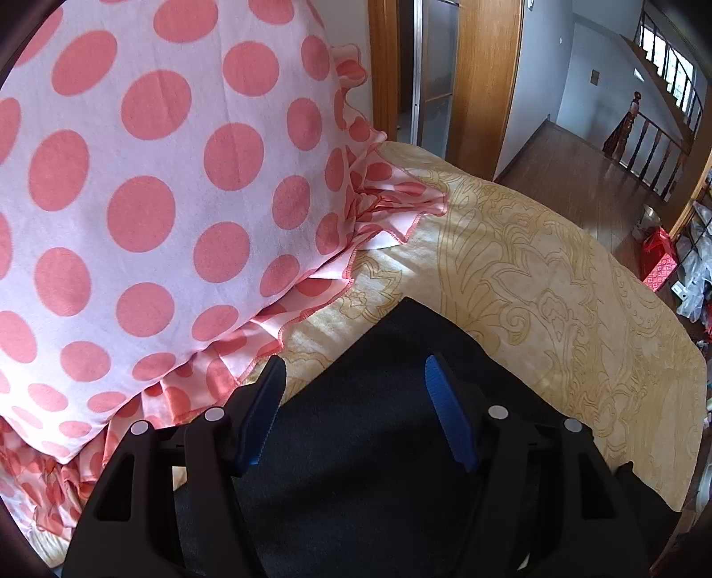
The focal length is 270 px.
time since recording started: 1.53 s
### Distance of point [548, 293] from the lens? (Unit: centimeters)
16.6 centimeters.

### Looking at this photo, what's the depth of point [433, 66]? (Unit: centimeters)
77.4 centimeters.

### how far away is point [394, 466] from the camera in this shot
(Unit: centimeters)
11.3 centimeters.

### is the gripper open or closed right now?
the gripper is open.

### At what distance from the camera does the yellow patterned bedspread located at [556, 288] appear? (Unit: centimeters)
16.8 centimeters.

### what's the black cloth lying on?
the yellow patterned bedspread

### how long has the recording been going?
1.53 s

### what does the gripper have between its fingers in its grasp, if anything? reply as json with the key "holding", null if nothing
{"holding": null}

